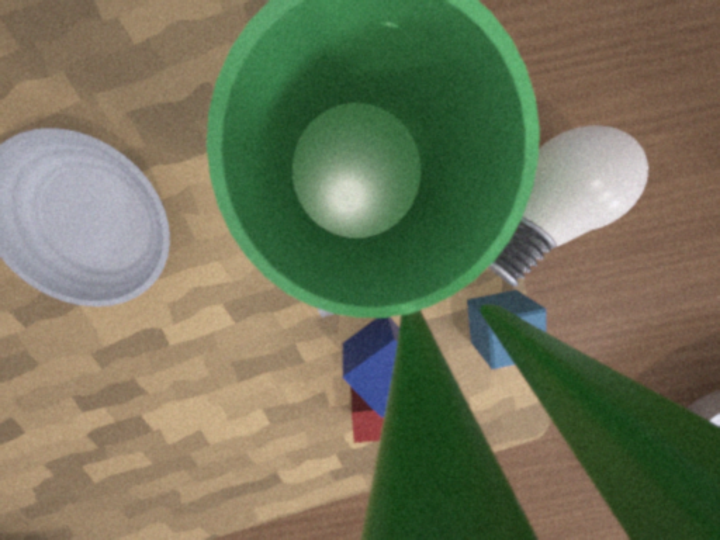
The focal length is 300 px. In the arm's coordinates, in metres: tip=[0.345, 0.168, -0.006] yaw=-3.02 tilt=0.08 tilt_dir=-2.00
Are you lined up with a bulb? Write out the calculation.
Bulb: at (574, 193)
Going straight down, the gripper lands at: (405, 256)
Error right in the image ≈ 0.061 m
Error up in the image ≈ 0.036 m
Image right, in the arm's axes = (cos(yaw), sin(yaw)) = (cos(-3.02), sin(-3.02)) = (-0.993, -0.121)
Image up, in the arm's axes = (-sin(yaw), cos(yaw)) = (0.121, -0.993)
Move = error right × image right + error up × image up = 0.061 × (-0.993, -0.121) + 0.036 × (0.121, -0.993) = (-0.056, -0.043) m
Goal = tip + move = (0.345, 0.168) + (-0.056, -0.043) = (0.289, 0.125) m
Length of the move = √((-0.056)² + (-0.043)²) = 0.071 m
Lined up (within 0.02 m)? 0.071 ≥ 0.02, so no
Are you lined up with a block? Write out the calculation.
Block: at (484, 333)
Going straight down, the gripper lands at: (405, 256)
Error right in the image ≈ 0.040 m
Error up in the image ≈ -0.038 m
Image right, in the arm's axes = (cos(yaw), sin(yaw)) = (cos(-3.02), sin(-3.02)) = (-0.993, -0.121)
Image up, in the arm's axes = (-sin(yaw), cos(yaw)) = (0.121, -0.993)
Move = error right × image right + error up × image up = 0.040 × (-0.993, -0.121) + (-0.038) × (0.121, -0.993) = (-0.044, 0.033) m
Goal = tip + move = (0.345, 0.168) + (-0.044, 0.033) = (0.301, 0.201) m
Length of the move = √((-0.044)² + 0.033²) = 0.055 m
Lined up (within 0.02 m)? 0.055 ≥ 0.02, so no
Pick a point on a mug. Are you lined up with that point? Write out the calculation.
Mug: at (373, 149)
Going straight down, the gripper lands at: (405, 256)
Error right in the image ≈ -0.019 m
Error up in the image ≈ 0.057 m
Image right, in the arm's axes = (cos(yaw), sin(yaw)) = (cos(-3.02), sin(-3.02)) = (-0.993, -0.121)
Image up, in the arm's axes = (-sin(yaw), cos(yaw)) = (0.121, -0.993)
Move = error right × image right + error up × image up = -0.019 × (-0.993, -0.121) + 0.057 × (0.121, -0.993) = (0.026, -0.054) m
Goal = tip + move = (0.345, 0.168) + (0.026, -0.054) = (0.371, 0.114) m
Length of the move = √(0.026² + (-0.054)²) = 0.060 m
Lined up (within 0.02 m)? 0.060 ≥ 0.02, so no
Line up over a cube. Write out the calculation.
Cube: at (371, 362)
Going straight down, the gripper lands at: (405, 256)
Error right in the image ≈ -0.022 m
Error up in the image ≈ -0.046 m
Image right, in the arm's axes = (cos(yaw), sin(yaw)) = (cos(-3.02), sin(-3.02)) = (-0.993, -0.121)
Image up, in the arm's axes = (-sin(yaw), cos(yaw)) = (0.121, -0.993)
Move = error right × image right + error up × image up = -0.022 × (-0.993, -0.121) + (-0.046) × (0.121, -0.993) = (0.016, 0.048) m
Goal = tip + move = (0.345, 0.168) + (0.016, 0.048) = (0.361, 0.216) m
Length of the move = √(0.016² + 0.048²) = 0.051 m
Lined up already (within 0.02 m)? 0.051 ≥ 0.02, so no
